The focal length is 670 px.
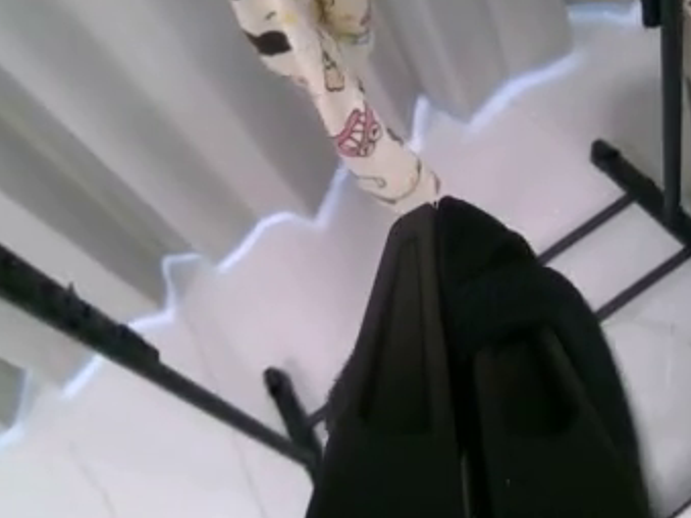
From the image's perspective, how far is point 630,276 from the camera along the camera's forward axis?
1.05 meters

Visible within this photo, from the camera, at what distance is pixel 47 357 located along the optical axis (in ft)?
4.37

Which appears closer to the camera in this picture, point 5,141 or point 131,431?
point 5,141

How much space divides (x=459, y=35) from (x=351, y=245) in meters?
0.45

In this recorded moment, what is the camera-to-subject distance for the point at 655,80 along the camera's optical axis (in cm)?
120.0

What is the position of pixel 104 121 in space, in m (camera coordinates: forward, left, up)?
(1.088, 0.390, 0.223)

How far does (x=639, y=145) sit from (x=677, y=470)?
563 millimetres

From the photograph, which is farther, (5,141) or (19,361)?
(19,361)

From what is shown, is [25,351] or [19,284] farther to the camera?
[25,351]

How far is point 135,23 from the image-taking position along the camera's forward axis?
0.99 m

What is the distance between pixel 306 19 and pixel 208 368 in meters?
0.86

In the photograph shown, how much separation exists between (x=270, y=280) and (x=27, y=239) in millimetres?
429

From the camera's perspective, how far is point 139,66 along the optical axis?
41.07 inches

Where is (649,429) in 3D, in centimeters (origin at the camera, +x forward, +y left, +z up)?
(92.3, -43.3, -24.4)

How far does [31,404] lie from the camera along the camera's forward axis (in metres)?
1.35

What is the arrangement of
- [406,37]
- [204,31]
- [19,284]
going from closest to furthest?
[19,284]
[204,31]
[406,37]

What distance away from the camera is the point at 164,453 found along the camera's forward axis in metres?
1.20

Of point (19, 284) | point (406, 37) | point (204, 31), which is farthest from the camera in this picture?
point (406, 37)

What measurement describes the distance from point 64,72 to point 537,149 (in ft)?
2.68

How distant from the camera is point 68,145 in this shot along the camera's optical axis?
1.11 meters

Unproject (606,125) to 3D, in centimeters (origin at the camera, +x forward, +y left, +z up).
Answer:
(119.7, -48.4, 24.7)

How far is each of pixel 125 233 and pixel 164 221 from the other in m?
0.07

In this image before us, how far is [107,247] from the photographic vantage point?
1229 millimetres
